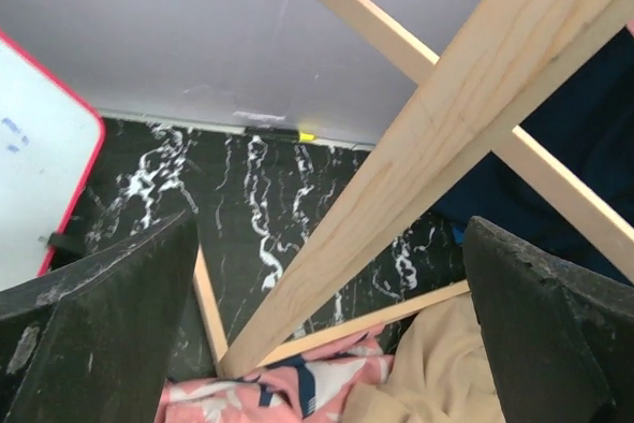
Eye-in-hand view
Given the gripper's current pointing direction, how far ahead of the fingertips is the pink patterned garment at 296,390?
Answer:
The pink patterned garment at 296,390 is 0.034 m ahead.
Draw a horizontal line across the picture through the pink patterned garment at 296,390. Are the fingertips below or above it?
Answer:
The fingertips appear above the pink patterned garment at 296,390 in the picture.
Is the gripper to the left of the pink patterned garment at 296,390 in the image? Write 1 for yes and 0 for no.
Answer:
0
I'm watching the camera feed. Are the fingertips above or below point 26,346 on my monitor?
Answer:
The fingertips appear above point 26,346 in the frame.
